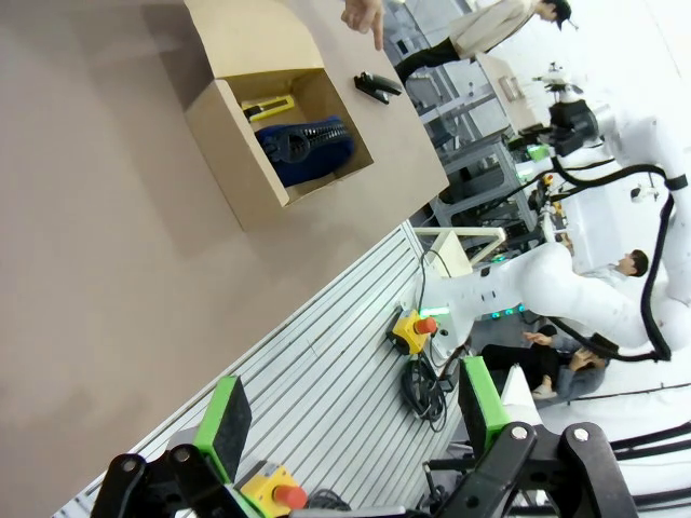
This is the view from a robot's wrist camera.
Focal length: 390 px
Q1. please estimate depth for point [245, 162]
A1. 0.452 metres

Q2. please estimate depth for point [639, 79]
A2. 2.685 metres

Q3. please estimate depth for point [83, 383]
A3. 0.308 metres

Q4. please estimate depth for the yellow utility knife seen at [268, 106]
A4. 0.589 metres

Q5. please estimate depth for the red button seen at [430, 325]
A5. 0.864 metres

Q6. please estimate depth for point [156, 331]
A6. 0.384 metres

